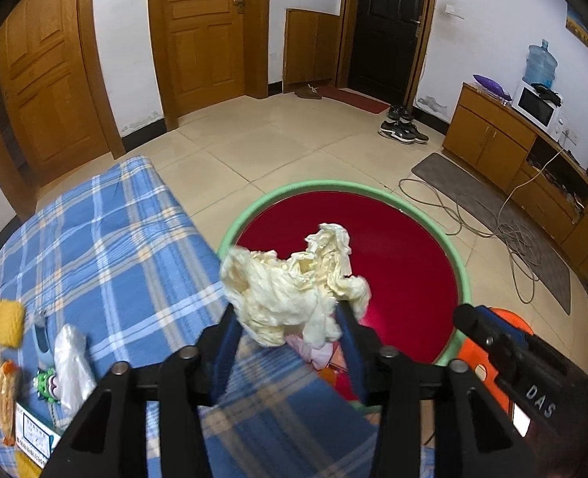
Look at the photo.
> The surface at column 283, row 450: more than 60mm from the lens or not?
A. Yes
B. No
A
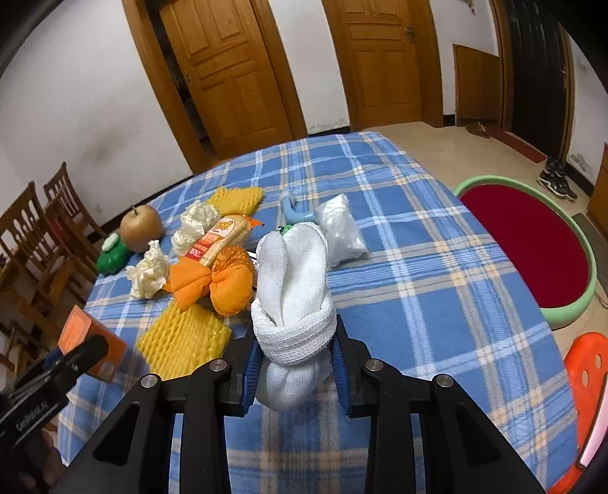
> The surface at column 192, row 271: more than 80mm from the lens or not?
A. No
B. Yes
B
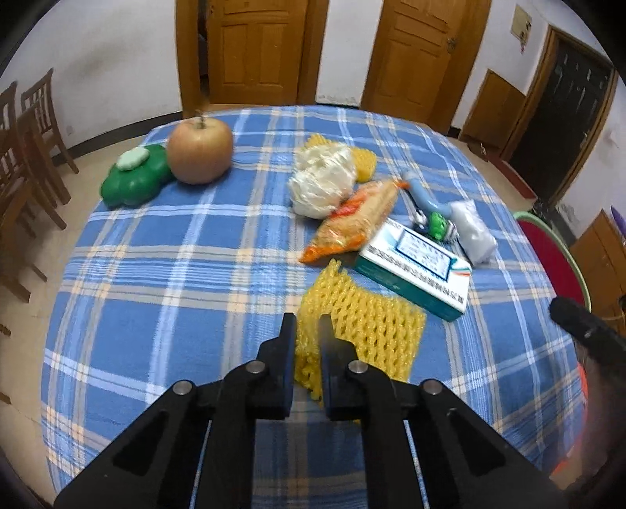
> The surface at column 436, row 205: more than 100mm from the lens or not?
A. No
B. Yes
B
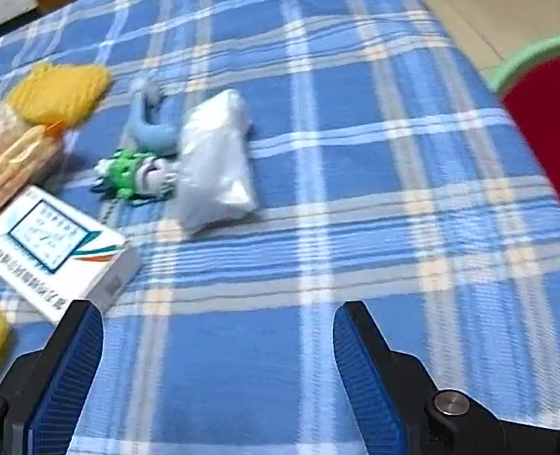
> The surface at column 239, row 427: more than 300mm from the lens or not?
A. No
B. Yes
A
